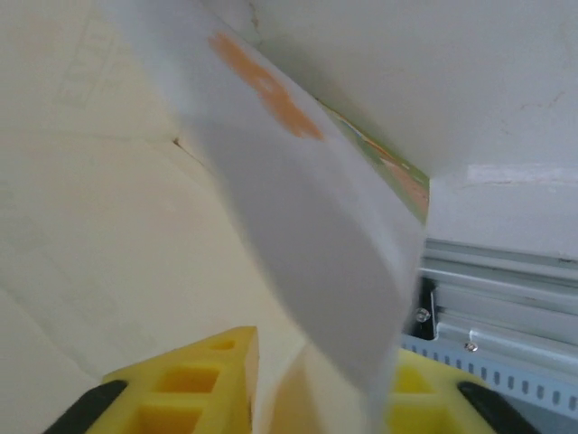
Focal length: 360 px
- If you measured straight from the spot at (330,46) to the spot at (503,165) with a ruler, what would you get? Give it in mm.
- My estimate is 150 millimeters.
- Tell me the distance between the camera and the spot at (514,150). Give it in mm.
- Roughly 229 millimeters from the viewpoint.
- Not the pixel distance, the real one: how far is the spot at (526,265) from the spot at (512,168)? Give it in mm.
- They're about 78 millimeters apart.
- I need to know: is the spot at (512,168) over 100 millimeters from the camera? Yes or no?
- Yes.
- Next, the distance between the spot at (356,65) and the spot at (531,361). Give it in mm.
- Somewhere around 283 millimeters.
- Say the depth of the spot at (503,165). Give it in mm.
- That's 237 millimeters.
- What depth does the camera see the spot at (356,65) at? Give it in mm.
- Looks like 263 millimeters.
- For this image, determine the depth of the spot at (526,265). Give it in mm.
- It's 260 millimeters away.
